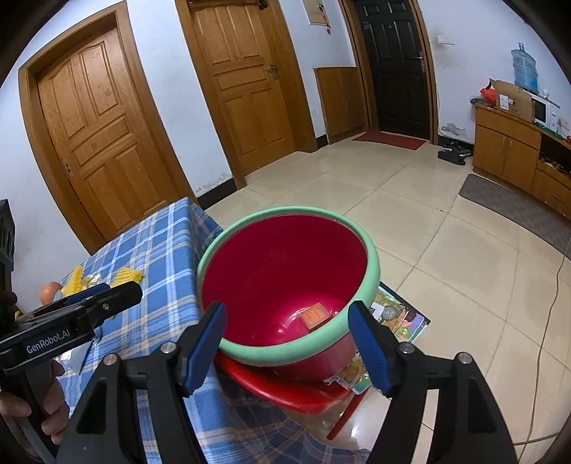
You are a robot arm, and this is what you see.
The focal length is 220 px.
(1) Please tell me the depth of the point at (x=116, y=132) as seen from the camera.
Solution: roughly 44.4 inches
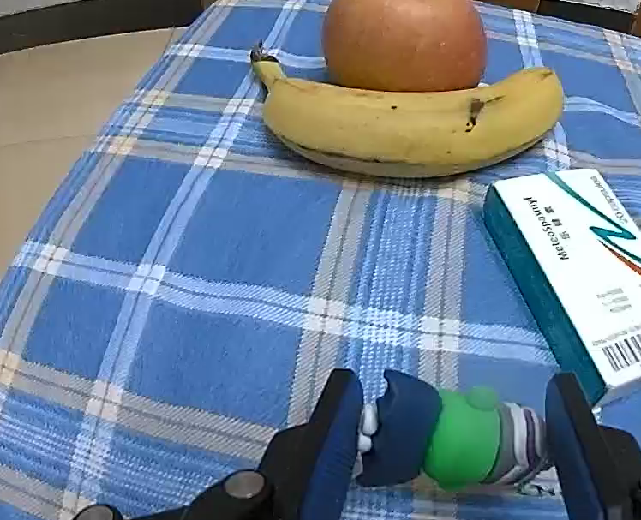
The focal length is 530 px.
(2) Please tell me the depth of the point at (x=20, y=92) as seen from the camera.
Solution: roughly 51.3 inches
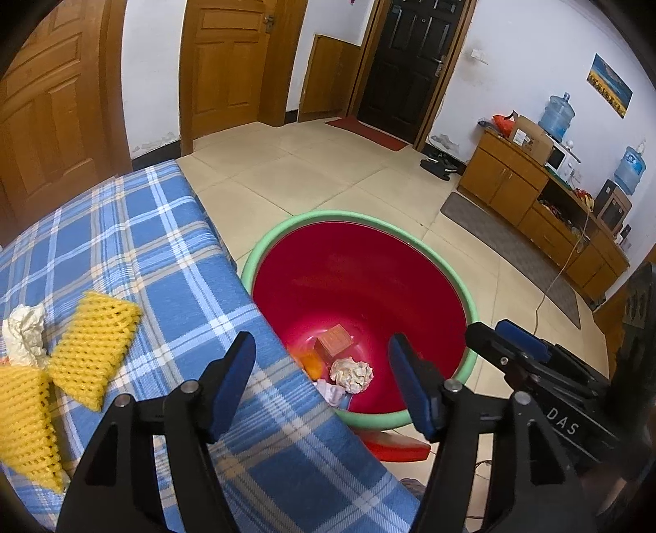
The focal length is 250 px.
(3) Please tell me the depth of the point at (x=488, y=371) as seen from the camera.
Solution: roughly 31.1 inches
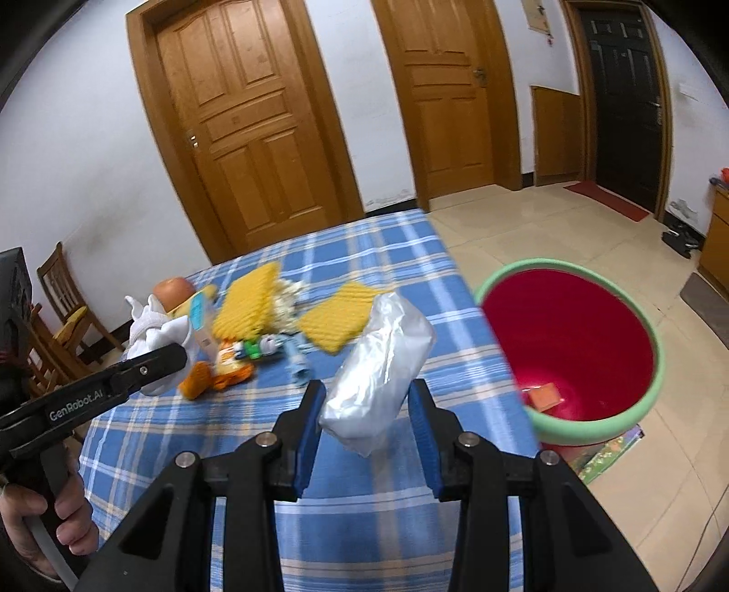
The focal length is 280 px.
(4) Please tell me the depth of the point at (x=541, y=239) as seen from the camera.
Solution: roughly 50.8 inches
